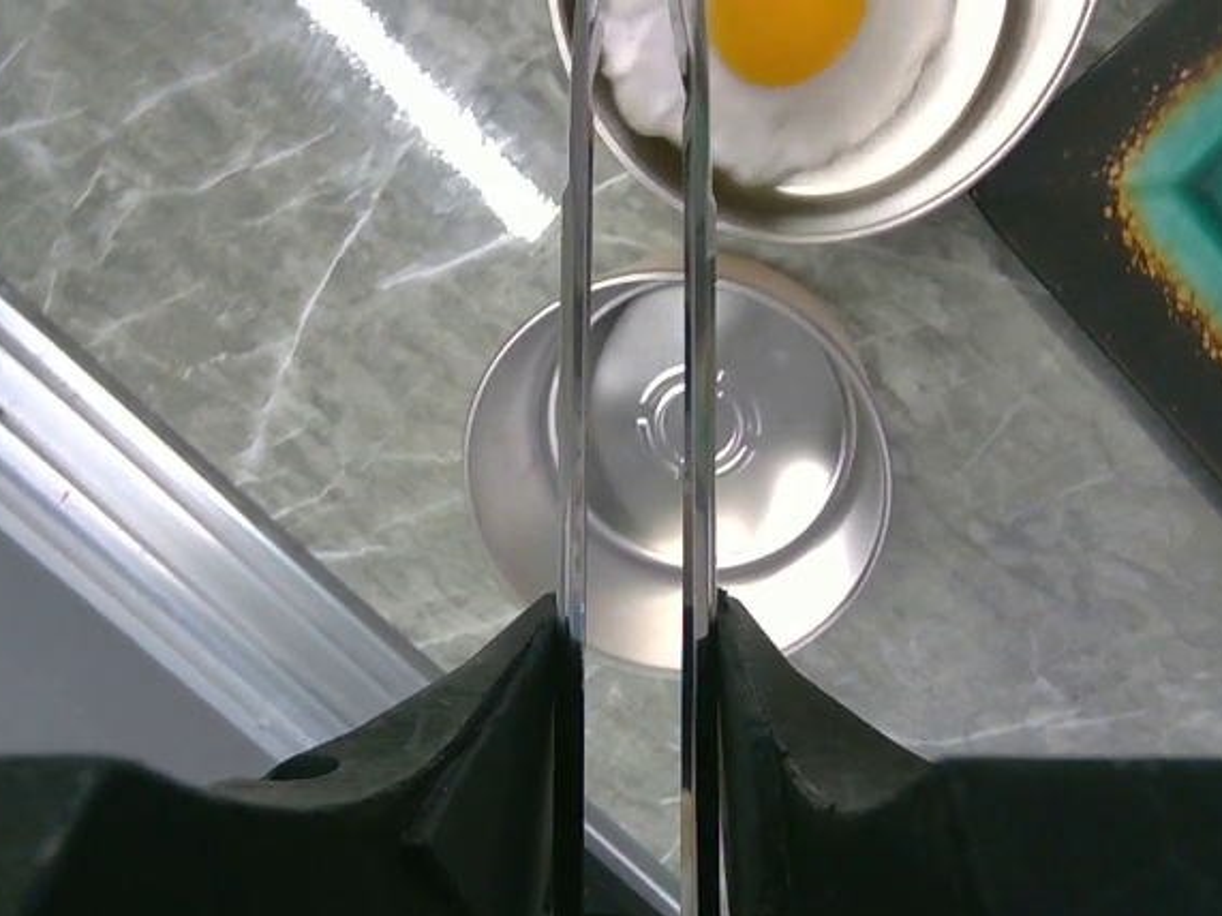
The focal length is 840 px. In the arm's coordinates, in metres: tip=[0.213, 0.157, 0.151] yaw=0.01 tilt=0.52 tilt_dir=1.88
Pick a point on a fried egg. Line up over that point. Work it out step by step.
Fried egg: at (812, 75)
Where the gripper would land: (726, 413)
Error right in the image: about 0.023 m
Error up in the image: about 0.094 m
Image right, in the arm's axes = (cos(yaw), sin(yaw)) = (cos(0.01), sin(0.01)) = (1.000, 0.010)
Image up, in the arm's axes = (-sin(yaw), cos(yaw)) = (-0.010, 1.000)
Move = error right * image right + error up * image up = 0.023 * (1.000, 0.010) + 0.094 * (-0.010, 1.000) = (0.022, 0.094) m
Target = tip + move = (0.213, 0.157) + (0.022, 0.094) = (0.235, 0.251) m
Distance to move = sqrt(0.022^2 + 0.094^2) = 0.097 m
Already lined up (within 0.02 m)? 0.097 >= 0.02, so no
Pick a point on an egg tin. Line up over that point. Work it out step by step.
Egg tin: at (803, 459)
Where the gripper would land: (726, 413)
Error right in the image: about 0.025 m
Error up in the image: about -0.015 m
Image right, in the arm's axes = (cos(yaw), sin(yaw)) = (cos(0.01), sin(0.01)) = (1.000, 0.010)
Image up, in the arm's axes = (-sin(yaw), cos(yaw)) = (-0.010, 1.000)
Move = error right * image right + error up * image up = 0.025 * (1.000, 0.010) + (-0.015) * (-0.010, 1.000) = (0.025, -0.015) m
Target = tip + move = (0.213, 0.157) + (0.025, -0.015) = (0.238, 0.142) m
Distance to move = sqrt(0.025^2 + (-0.015)^2) = 0.029 m
Already lined up (within 0.02 m)? 0.029 >= 0.02, so no
